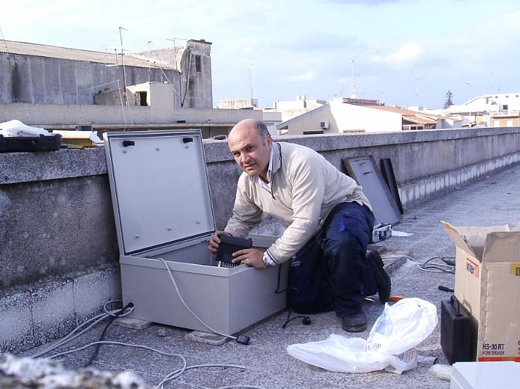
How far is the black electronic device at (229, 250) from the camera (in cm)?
425.8
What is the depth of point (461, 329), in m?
3.246
